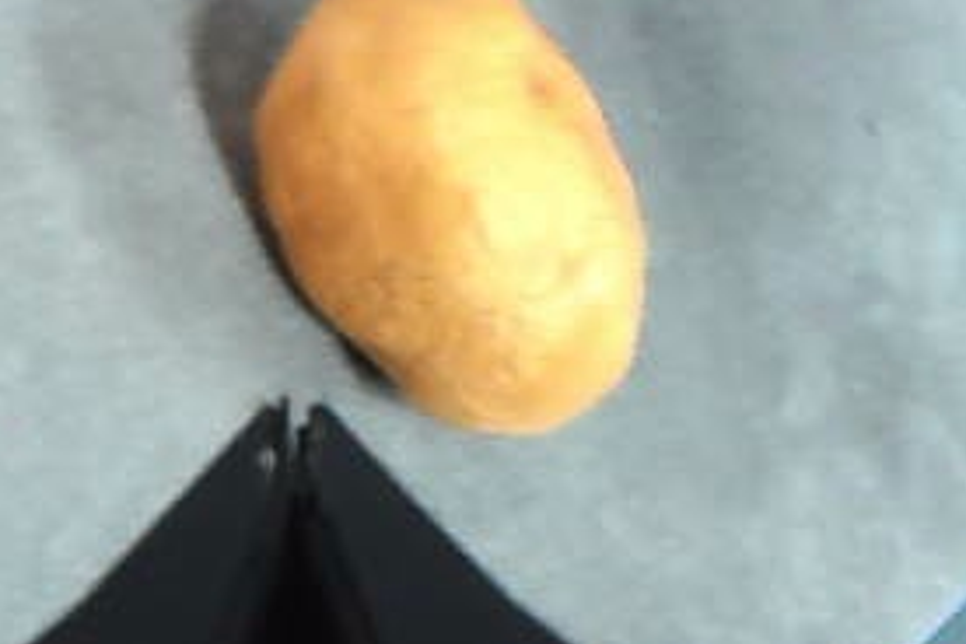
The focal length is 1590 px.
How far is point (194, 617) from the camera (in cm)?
9.4
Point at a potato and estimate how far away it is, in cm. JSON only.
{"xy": [449, 190], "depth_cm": 26.6}
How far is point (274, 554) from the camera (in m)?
0.108
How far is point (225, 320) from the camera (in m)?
0.286
